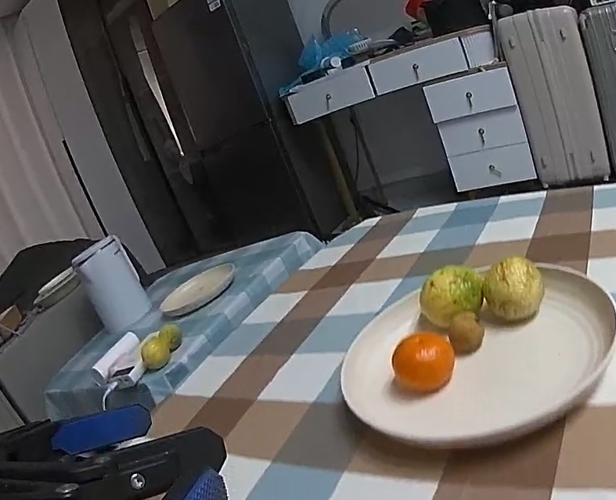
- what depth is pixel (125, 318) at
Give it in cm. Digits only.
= 119.0
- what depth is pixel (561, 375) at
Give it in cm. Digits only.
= 26.3
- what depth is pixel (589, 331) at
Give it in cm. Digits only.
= 28.6
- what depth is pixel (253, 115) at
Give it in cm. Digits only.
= 224.5
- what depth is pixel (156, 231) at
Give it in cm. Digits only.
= 313.5
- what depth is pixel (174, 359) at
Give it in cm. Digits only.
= 83.3
